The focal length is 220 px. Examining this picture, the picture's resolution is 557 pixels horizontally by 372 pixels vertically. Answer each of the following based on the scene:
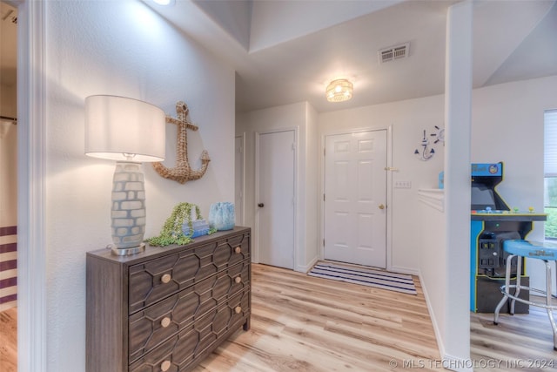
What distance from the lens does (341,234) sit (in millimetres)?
3324

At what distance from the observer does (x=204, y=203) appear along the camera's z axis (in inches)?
73.2

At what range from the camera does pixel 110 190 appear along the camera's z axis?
1.26m

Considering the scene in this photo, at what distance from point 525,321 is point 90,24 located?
12.4ft

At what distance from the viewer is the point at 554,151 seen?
91.5 inches

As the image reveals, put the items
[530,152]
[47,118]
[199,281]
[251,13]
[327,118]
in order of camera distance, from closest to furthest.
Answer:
[47,118] < [199,281] < [251,13] < [530,152] < [327,118]

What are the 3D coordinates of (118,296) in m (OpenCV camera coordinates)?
(-0.72, 0.50, 0.98)

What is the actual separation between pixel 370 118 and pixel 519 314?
2573mm

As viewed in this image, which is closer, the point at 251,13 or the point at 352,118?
the point at 251,13

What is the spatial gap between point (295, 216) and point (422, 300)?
5.44 feet

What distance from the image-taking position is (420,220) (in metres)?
2.76

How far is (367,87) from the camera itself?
2553 mm

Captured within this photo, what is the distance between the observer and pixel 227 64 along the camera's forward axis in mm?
2082

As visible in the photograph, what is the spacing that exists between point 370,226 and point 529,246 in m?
1.59

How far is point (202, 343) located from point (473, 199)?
2.86 metres

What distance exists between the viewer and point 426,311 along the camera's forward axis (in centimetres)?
204

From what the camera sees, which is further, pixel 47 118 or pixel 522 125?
pixel 522 125

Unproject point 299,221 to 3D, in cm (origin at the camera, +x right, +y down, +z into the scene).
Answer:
(29, 49, 301)

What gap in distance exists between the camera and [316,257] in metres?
3.39

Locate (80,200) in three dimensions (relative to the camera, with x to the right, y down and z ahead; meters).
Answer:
(-1.02, 0.08, 1.13)

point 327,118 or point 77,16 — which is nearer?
point 77,16

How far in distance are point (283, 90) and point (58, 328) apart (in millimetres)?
2646

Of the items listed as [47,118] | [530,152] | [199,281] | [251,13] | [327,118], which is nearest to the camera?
[47,118]
